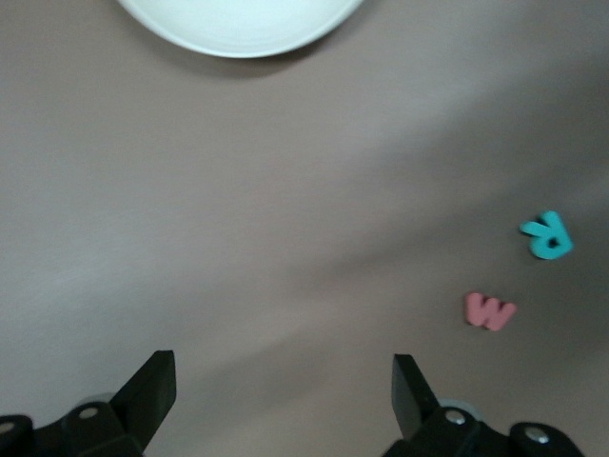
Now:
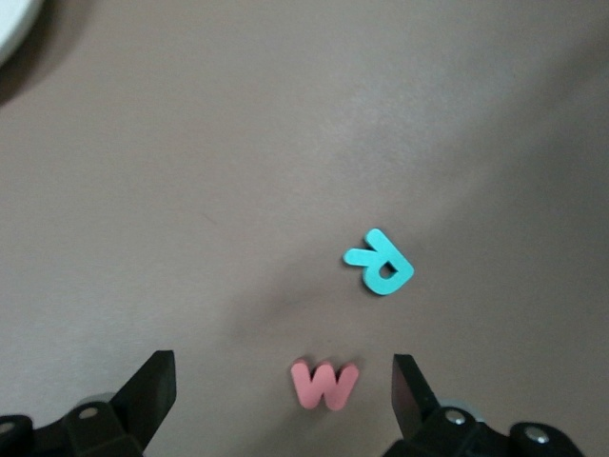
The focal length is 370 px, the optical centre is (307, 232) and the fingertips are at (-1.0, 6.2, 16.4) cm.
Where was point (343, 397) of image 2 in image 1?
[501, 323]
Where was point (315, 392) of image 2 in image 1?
[481, 315]
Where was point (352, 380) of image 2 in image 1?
[510, 313]
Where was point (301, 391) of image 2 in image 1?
[472, 312]
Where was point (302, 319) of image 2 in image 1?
[480, 264]
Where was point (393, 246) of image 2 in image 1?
[563, 226]
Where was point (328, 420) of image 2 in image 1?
[488, 336]
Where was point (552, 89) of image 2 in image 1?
out of view
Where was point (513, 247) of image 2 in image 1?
out of view
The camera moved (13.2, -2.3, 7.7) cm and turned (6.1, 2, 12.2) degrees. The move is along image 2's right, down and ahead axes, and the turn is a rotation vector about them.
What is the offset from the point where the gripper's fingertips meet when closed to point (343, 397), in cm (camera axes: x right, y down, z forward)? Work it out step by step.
Match in image 1: (501, 323)
Lens distortion: small
Corrected for the turn = (501, 323) rotated by (-6.1, -2, -12.2) degrees = (509, 321)
Parallax in x = 509 - 343 = 166 px
Pixels from centre = 509 - 307 = 202 px
Depth = (focal length · move right - pixels from centre · move ahead) / parallax = (370 · 13.2 - 202 · 7.7) / 166 = (4884 - 1555.4) / 166 = 3328.6 / 166 = 20.1 cm
Right of the camera = (x - centre x) · depth / focal length = (343 - 307) · 20.1 / 370 = 2.0 cm
Down from the camera = (y - centre y) · depth / focal length = (397 - 232) · 20.1 / 370 = 9.0 cm
From the fingertips = (right, down, depth) - fingertips = (2.0, 9.0, 20.1) - (-1.0, 6.2, 16.4) = (3.0, 2.8, 3.7) cm
Between the fingers? no
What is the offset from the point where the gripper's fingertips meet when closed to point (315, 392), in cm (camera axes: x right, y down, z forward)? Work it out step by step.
Match in image 1: (481, 315)
Lens distortion: small
Corrected for the turn = (481, 315) rotated by (-6.1, -2, -12.2) degrees = (487, 317)
Parallax in x = 487 - 315 = 172 px
Pixels from centre = 487 - 307 = 180 px
Depth = (focal length · move right - pixels from centre · move ahead) / parallax = (370 · 13.2 - 180 · 7.7) / 172 = (4884 - 1386) / 172 = 3498 / 172 = 20.3 cm
Right of the camera = (x - centre x) · depth / focal length = (315 - 307) · 20.3 / 370 = 0.4 cm
Down from the camera = (y - centre y) · depth / focal length = (392 - 232) · 20.3 / 370 = 8.8 cm
From the fingertips = (right, down, depth) - fingertips = (0.4, 8.8, 20.3) - (-1.0, 6.2, 16.4) = (1.4, 2.6, 3.9) cm
Between the fingers? no
